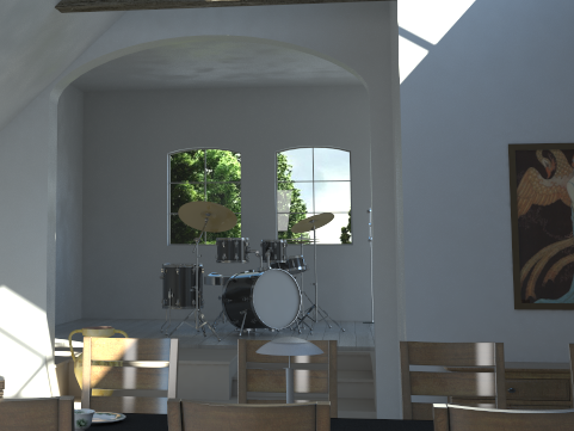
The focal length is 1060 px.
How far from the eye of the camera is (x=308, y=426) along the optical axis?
120 inches

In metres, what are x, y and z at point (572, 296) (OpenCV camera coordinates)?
(1.77, 0.49, 6.91)

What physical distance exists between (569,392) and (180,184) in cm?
783

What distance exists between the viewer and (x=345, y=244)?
1351 cm

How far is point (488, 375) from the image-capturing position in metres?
4.97

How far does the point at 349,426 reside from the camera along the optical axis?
4.24 meters

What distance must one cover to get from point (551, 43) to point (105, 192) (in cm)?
783

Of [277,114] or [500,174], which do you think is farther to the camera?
[277,114]

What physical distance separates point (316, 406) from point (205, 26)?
18.9ft

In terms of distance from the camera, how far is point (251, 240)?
44.3ft

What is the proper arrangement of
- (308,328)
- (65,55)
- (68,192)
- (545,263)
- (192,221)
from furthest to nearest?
(68,192) → (308,328) → (192,221) → (65,55) → (545,263)

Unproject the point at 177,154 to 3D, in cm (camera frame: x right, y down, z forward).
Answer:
(-142, -79, 1368)

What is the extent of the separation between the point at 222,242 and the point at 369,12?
12.0 ft

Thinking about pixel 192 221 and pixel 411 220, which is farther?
pixel 192 221

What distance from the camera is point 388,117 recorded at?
8273 mm

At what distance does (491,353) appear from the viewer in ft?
16.4

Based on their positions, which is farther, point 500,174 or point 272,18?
point 272,18

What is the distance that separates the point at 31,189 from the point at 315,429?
5.82 metres

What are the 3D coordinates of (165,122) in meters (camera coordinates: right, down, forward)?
(-1.57, -1.20, 13.59)

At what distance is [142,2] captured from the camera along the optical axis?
7134 millimetres

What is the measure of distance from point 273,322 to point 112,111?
13.5ft

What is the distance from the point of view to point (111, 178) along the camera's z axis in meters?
13.6

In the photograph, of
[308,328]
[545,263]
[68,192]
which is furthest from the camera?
[68,192]
